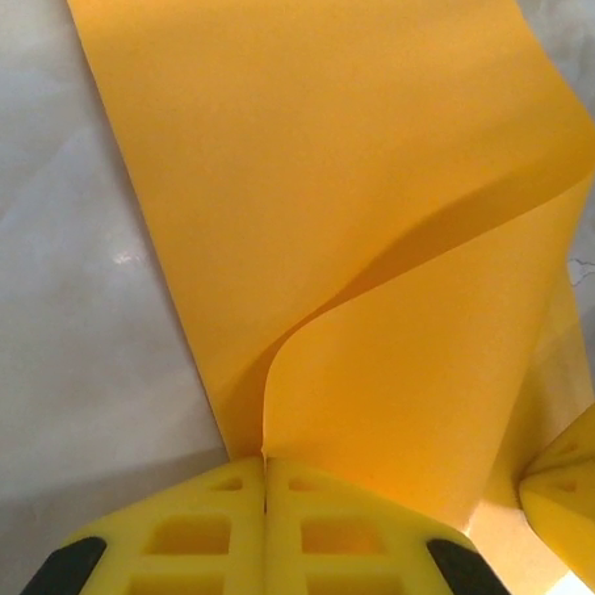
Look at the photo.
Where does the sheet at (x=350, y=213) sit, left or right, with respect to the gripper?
right
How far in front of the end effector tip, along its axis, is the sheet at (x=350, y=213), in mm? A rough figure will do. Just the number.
27
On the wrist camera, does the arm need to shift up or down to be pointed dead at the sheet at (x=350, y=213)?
up
